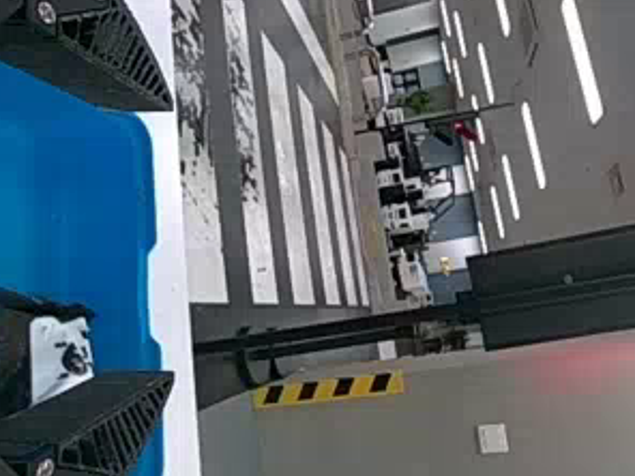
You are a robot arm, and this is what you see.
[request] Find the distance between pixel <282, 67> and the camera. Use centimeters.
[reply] 426.9 centimeters
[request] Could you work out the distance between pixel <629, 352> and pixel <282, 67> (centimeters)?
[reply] 351.9 centimeters
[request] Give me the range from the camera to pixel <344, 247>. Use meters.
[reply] 5.604 meters
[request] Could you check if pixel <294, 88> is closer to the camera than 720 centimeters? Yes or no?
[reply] yes
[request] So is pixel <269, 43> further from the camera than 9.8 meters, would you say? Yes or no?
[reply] no
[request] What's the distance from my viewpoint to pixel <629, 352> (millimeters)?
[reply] 2011 millimeters
